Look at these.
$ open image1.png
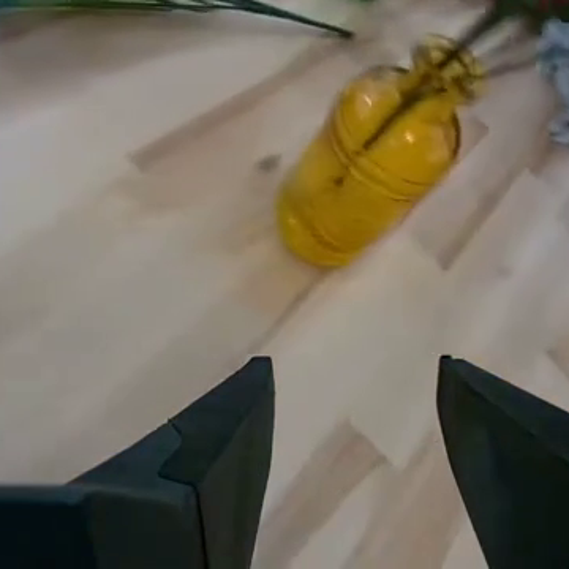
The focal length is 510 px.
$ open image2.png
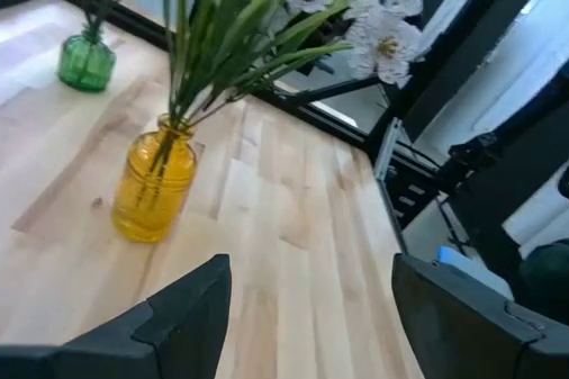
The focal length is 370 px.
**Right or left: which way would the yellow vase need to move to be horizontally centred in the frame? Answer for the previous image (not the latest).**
left

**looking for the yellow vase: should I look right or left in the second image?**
left

